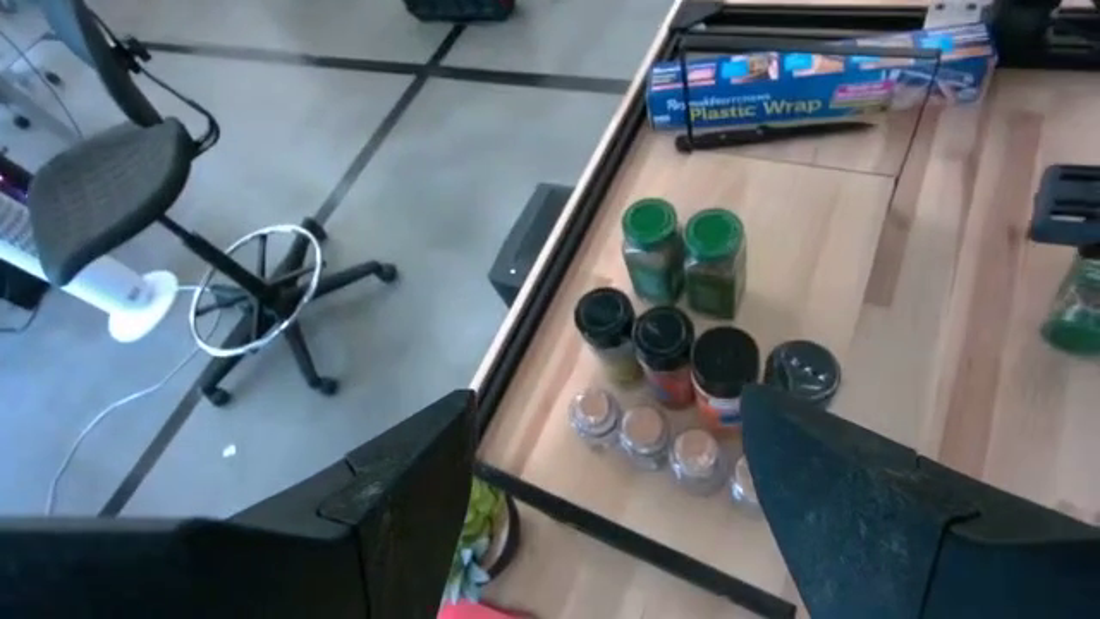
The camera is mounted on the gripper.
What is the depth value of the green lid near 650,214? approximately 44.3cm
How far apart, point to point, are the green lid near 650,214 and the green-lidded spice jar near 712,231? approximately 5.2cm
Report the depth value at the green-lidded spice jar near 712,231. approximately 41.9cm
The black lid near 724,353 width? approximately 4.1cm
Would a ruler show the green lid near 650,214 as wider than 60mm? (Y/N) N
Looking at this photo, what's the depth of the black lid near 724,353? approximately 36.6cm
